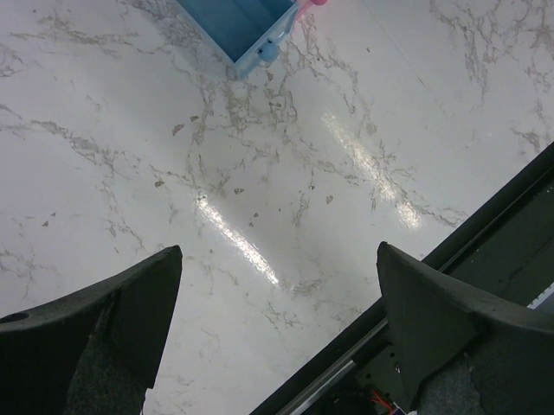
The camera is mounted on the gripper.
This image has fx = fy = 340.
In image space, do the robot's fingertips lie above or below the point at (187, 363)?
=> Above.
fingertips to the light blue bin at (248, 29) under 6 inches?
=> Nope.
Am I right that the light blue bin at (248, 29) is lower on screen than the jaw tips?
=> Nope.
